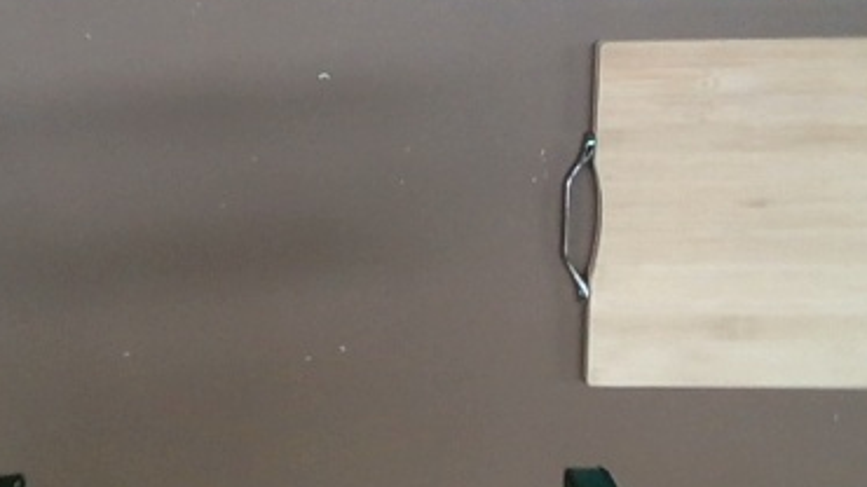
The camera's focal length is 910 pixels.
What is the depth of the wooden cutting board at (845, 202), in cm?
61.9
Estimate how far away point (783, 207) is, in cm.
59.0
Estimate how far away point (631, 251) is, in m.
0.60
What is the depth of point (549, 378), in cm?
63.5
